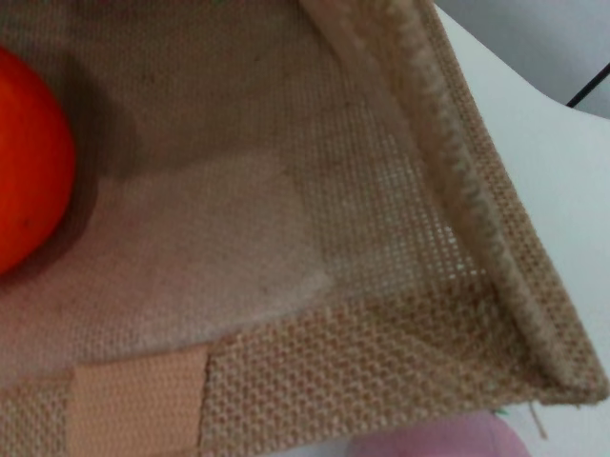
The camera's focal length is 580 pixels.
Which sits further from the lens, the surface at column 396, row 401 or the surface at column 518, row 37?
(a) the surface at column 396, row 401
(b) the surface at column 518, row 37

b

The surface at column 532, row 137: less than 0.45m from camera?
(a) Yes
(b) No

a

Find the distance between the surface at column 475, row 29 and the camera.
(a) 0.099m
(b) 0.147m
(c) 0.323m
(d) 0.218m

c

